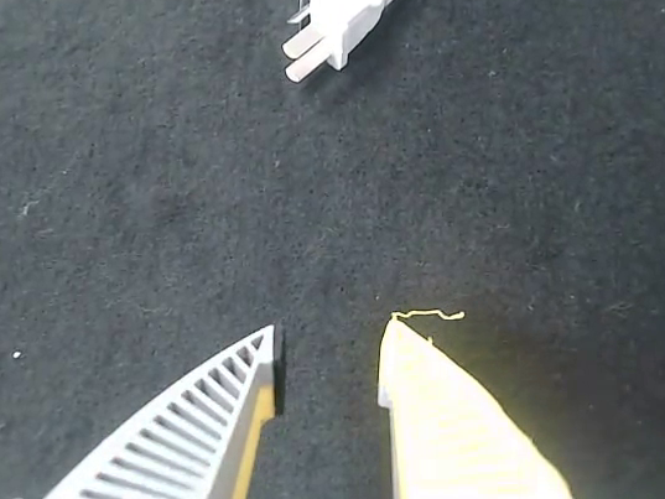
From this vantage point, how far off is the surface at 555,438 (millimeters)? About 142 mm.
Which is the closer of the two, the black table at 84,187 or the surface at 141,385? The surface at 141,385 is closer.
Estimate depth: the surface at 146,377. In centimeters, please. That's 16.5 cm.
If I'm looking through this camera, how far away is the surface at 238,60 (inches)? 7.6 in or so.
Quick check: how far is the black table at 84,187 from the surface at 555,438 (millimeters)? Straight line: 162 mm.
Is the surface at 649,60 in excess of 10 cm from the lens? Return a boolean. True
